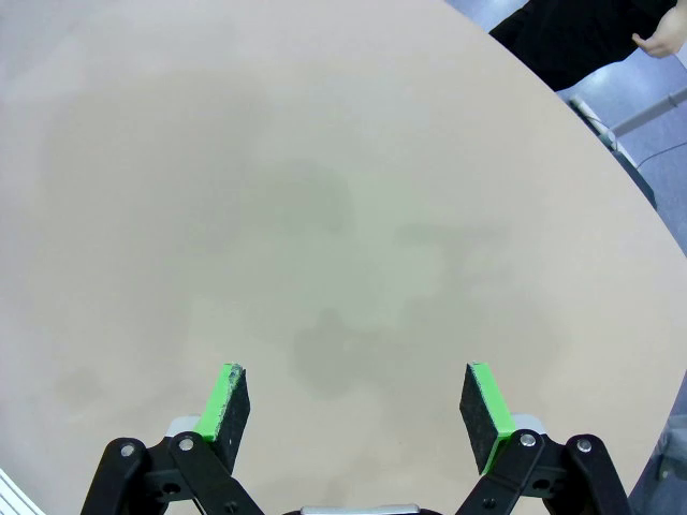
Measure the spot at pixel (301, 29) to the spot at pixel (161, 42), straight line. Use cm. about 11.8 cm
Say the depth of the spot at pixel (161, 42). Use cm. about 26.0 cm
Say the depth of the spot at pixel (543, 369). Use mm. about 281 mm
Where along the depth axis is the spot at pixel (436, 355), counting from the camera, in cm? about 26.7 cm
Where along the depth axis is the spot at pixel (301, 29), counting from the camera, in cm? about 28.1 cm
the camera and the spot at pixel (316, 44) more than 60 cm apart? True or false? false
